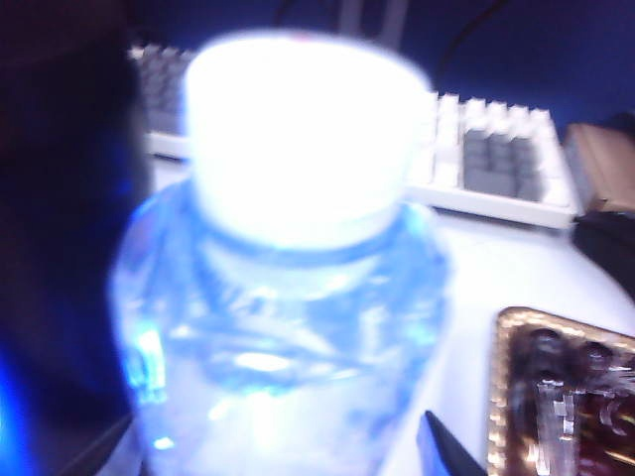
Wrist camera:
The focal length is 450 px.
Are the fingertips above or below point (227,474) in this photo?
Above
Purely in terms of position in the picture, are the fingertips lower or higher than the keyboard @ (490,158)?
Lower
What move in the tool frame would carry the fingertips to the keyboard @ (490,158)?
Right 0.138 m, down 0.055 m, forward 0.285 m
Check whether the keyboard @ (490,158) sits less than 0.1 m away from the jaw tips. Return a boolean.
False
